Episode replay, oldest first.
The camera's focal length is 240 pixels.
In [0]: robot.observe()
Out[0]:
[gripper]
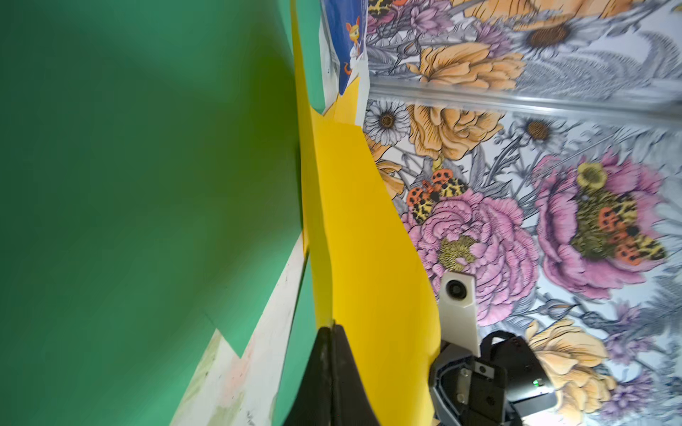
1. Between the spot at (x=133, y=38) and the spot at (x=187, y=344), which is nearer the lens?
The spot at (x=133, y=38).
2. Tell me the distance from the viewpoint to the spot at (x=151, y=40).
83 millimetres.
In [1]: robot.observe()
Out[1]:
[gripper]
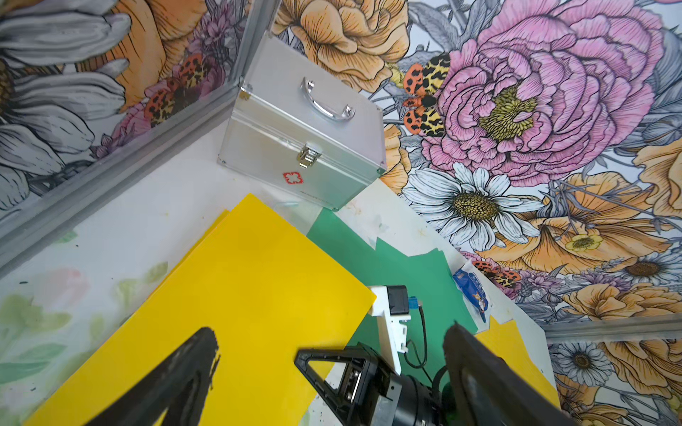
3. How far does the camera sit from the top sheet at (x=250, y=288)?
274 millimetres.
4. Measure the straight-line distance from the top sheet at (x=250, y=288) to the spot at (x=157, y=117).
343 millimetres.
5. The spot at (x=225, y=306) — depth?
261 millimetres.
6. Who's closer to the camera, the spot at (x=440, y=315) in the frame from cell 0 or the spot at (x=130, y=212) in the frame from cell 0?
The spot at (x=130, y=212) in the frame from cell 0.
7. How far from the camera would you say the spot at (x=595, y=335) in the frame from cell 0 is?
574 millimetres.
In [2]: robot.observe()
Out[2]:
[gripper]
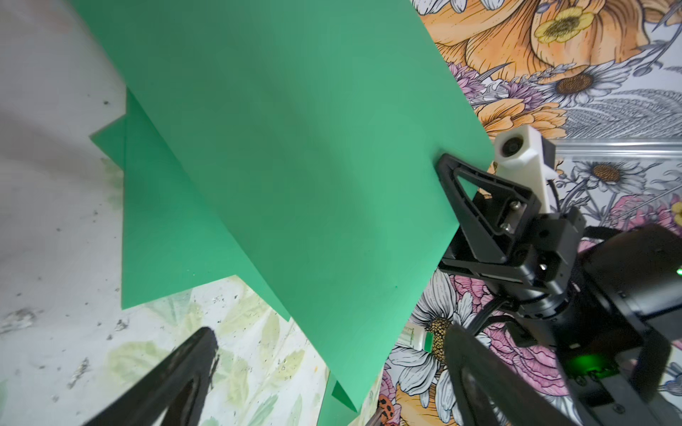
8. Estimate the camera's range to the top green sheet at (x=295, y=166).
136 millimetres.
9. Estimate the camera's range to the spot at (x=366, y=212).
152 millimetres.
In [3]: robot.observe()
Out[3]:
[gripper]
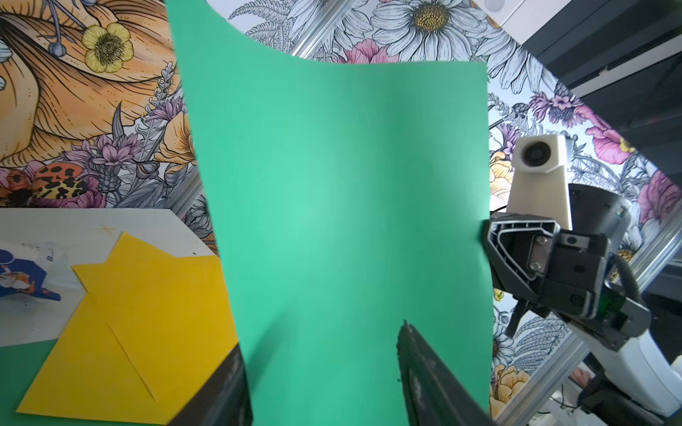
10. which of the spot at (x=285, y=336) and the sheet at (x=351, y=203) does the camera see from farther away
The sheet at (x=351, y=203).
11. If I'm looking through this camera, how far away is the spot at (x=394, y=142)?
119 millimetres.
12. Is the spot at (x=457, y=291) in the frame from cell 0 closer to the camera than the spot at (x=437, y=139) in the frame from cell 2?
Nope.
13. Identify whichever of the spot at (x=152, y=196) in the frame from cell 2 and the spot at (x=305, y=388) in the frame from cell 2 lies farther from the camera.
The spot at (x=305, y=388) in the frame from cell 2.
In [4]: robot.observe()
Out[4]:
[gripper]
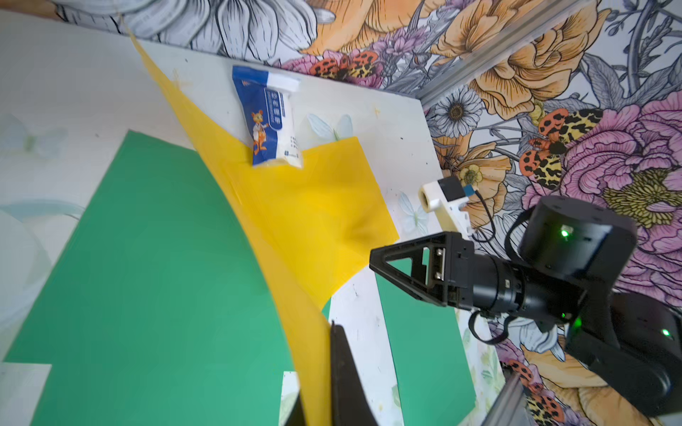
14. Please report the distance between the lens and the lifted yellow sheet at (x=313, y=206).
377 millimetres.
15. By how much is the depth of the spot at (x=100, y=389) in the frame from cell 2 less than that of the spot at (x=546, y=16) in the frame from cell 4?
354 millimetres.
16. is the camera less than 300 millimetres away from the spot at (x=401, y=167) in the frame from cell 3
Yep.
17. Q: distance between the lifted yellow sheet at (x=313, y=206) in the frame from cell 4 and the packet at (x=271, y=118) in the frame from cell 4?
134 millimetres.
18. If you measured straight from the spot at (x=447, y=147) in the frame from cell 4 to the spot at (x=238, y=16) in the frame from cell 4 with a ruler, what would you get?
583 millimetres.
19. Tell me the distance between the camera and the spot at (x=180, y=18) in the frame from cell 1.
325 millimetres.
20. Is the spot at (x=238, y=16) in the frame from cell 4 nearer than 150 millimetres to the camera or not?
Nope.
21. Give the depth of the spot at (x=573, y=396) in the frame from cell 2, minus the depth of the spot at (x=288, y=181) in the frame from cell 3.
108 millimetres.
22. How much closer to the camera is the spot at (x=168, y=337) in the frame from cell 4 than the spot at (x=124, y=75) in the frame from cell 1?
59 millimetres.
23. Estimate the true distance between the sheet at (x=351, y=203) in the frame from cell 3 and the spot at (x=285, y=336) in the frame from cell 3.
59 millimetres.
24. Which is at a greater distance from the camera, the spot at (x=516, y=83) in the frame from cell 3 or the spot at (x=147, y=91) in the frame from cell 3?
The spot at (x=516, y=83) in the frame from cell 3.
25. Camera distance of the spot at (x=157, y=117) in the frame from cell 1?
414 millimetres.
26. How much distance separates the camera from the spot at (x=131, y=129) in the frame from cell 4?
266 millimetres.
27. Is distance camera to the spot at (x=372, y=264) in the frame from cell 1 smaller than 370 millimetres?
Nope.
